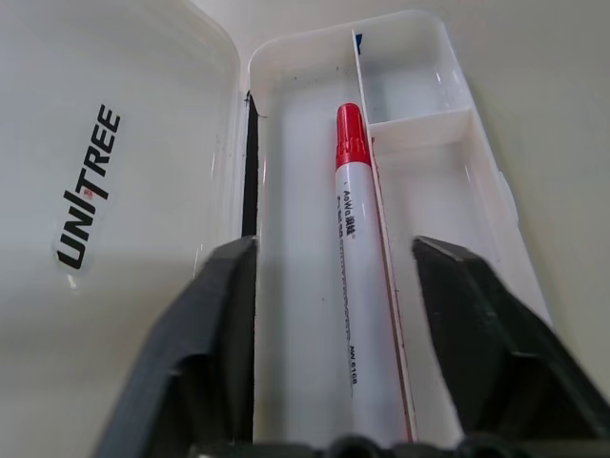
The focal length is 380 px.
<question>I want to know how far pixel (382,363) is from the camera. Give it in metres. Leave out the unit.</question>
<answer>0.10</answer>
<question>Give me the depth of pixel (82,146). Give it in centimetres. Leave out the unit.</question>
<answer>10</answer>
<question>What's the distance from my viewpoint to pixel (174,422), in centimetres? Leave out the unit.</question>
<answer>6</answer>
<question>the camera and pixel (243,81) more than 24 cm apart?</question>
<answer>no</answer>
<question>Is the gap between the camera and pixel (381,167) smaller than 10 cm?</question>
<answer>no</answer>
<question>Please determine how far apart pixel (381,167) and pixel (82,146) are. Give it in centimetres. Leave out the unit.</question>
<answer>10</answer>
